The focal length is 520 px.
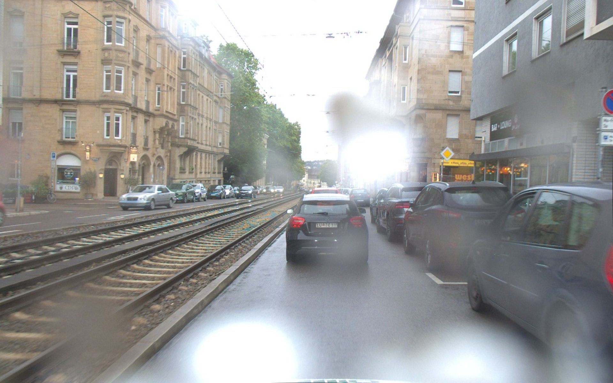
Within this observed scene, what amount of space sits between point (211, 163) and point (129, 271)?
64.4m

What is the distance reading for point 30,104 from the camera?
132 feet

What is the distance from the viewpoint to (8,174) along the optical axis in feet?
133

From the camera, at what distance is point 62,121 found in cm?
4038

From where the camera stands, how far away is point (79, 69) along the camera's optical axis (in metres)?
40.0

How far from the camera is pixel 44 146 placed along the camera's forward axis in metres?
39.9

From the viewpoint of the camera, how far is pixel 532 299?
484cm

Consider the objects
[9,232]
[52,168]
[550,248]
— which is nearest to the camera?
[550,248]

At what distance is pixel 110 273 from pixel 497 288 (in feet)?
21.9

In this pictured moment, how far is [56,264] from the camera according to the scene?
10270 mm

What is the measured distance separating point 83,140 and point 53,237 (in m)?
28.8

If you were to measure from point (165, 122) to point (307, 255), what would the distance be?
134 ft

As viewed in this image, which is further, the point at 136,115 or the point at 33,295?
the point at 136,115

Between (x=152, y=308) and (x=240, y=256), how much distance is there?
4.92m

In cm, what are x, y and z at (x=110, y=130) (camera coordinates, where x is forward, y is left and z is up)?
(3979, 1551, 425)

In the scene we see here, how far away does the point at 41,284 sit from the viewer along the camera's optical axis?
26.5 ft

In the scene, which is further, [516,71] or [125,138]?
[125,138]

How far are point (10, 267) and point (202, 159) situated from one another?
6004 cm

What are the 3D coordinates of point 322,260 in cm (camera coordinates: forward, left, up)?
(1044, -22, -139)

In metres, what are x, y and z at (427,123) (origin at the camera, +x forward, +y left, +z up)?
(39.46, -8.83, 4.72)

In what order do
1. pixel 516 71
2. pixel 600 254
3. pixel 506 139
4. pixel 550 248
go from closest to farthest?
pixel 600 254 → pixel 550 248 → pixel 516 71 → pixel 506 139

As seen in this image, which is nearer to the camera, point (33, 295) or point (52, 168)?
point (33, 295)

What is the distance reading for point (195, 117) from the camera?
2337 inches
